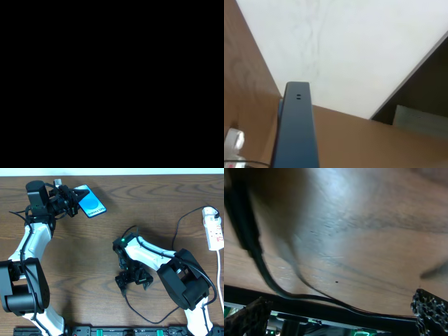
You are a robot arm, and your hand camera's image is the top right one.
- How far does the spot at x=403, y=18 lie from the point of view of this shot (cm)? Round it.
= 42
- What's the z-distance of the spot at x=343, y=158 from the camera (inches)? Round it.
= 39
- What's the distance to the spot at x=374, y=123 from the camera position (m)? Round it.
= 1.05
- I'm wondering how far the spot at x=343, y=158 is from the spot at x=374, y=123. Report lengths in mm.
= 176
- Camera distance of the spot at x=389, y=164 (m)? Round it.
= 0.99
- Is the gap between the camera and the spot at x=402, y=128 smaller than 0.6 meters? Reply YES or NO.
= NO
